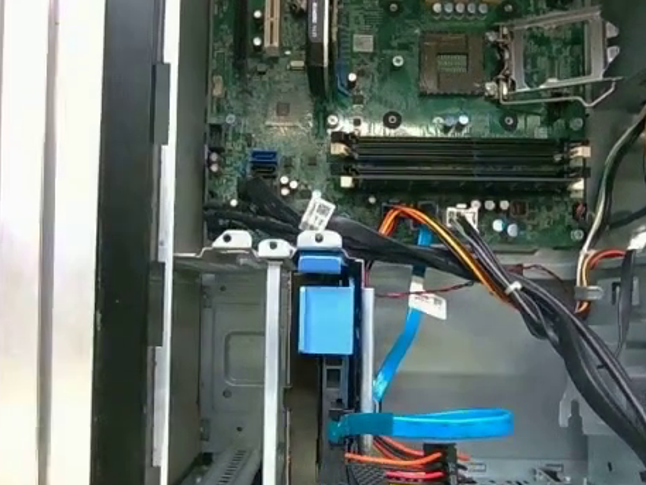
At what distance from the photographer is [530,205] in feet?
1.182

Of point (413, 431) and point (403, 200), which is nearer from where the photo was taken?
point (413, 431)

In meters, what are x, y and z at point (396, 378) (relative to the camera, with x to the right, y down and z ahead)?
(0.049, 0.090, 0.368)

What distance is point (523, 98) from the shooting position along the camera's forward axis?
14.45 inches

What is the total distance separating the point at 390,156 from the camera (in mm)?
357

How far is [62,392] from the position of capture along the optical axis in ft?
1.221

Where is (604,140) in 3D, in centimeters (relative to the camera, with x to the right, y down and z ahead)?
(18.5, -6.7, 37.5)

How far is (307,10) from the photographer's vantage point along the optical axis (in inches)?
12.08

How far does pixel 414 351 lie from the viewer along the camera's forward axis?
0.371m

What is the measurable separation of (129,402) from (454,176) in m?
0.240

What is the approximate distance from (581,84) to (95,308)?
0.305 m

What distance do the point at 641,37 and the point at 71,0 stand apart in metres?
0.369

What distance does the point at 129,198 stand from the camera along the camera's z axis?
20.6cm

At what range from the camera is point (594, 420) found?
1.002ft

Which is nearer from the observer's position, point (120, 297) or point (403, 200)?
point (120, 297)

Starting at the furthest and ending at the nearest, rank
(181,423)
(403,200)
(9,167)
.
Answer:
(9,167)
(403,200)
(181,423)

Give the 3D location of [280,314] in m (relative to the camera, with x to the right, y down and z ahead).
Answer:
(-0.017, 0.029, 0.222)

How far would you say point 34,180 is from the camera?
387 mm

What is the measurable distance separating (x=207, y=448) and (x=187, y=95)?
22.3 cm

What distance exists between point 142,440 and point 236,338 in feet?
0.564

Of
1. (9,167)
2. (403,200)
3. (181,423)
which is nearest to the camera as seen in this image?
(181,423)

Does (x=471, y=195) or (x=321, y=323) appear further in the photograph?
(x=471, y=195)

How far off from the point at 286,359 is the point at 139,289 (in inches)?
2.49
